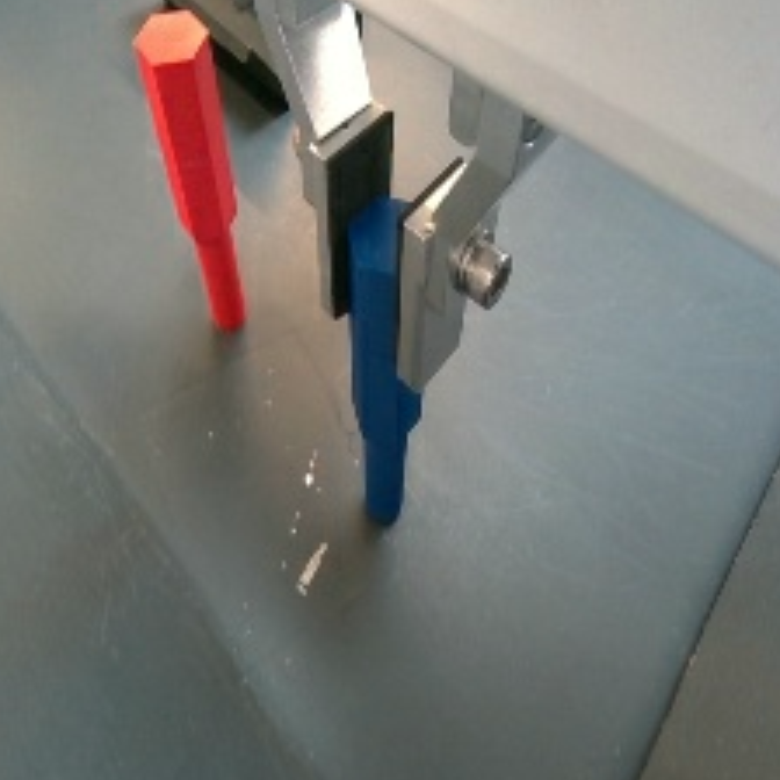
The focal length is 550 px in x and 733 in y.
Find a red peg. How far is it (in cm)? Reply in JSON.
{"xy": [172, 50], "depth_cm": 16.2}
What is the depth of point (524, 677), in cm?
19.2
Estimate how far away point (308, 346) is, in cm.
24.5
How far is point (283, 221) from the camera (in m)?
0.275
